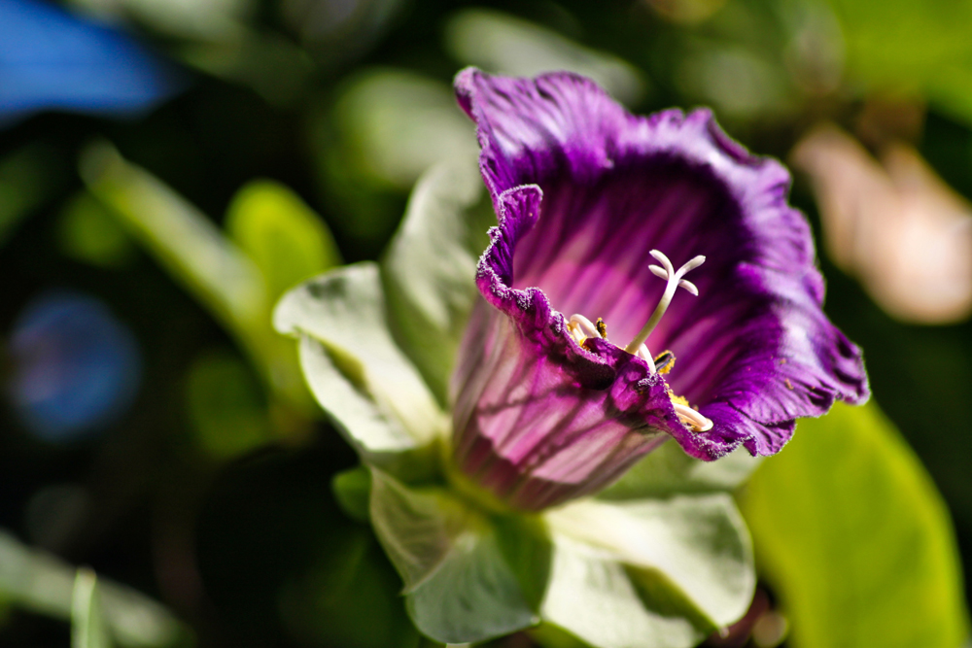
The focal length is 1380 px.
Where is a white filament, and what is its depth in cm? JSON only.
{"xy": [666, 295], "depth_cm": 17.1}
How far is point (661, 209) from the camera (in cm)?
18.7
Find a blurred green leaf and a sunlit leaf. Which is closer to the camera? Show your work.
Blurred green leaf: at (198, 265), depth ≈ 21.2 cm
Sunlit leaf: at (437, 267), depth ≈ 18.5 cm
Comparison: 18.5 < 21.2
Answer: sunlit leaf
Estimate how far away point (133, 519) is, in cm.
24.9
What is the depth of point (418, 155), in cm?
24.3
